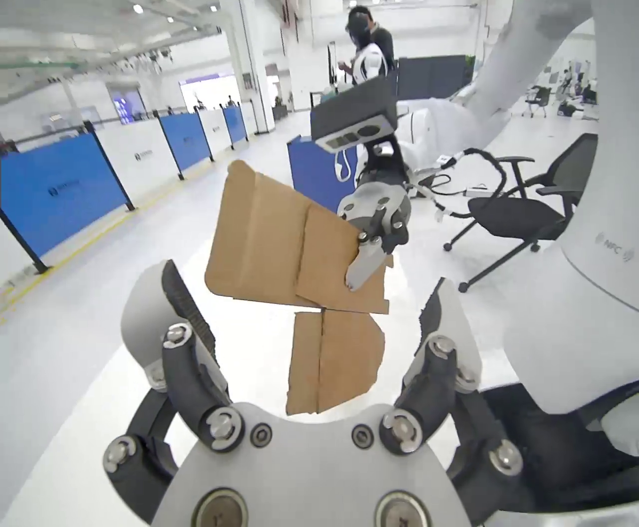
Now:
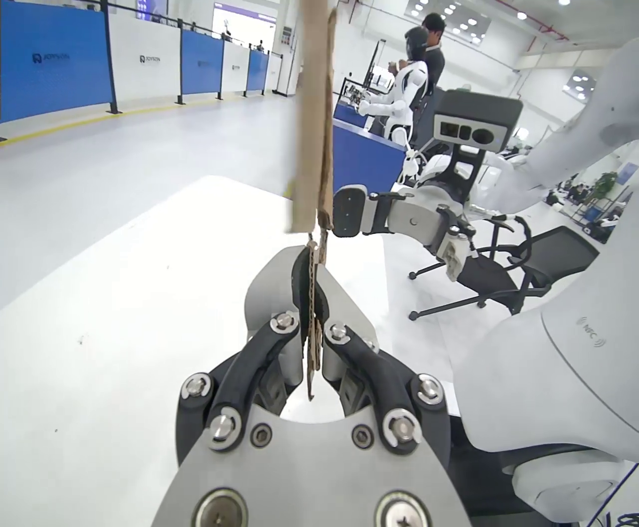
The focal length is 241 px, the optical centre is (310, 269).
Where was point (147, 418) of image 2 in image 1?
hidden
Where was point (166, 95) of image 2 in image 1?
[169, 177]
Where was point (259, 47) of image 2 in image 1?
[230, 102]
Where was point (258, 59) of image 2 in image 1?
[232, 113]
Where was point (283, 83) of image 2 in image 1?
[261, 122]
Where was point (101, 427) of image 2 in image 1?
hidden
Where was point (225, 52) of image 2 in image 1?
[202, 120]
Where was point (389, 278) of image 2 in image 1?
[424, 259]
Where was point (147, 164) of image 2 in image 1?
[171, 242]
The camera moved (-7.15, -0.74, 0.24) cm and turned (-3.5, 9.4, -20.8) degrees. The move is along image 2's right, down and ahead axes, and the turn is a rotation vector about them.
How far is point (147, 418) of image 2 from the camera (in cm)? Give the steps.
Match in image 1: hidden, so can't triangulate
Depth by eye ≈ 26.7 cm
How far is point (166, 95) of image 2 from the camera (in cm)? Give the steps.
Match in image 1: (169, 177)
Lens distortion: too large to triangulate
Depth by eye ≈ 340.7 cm
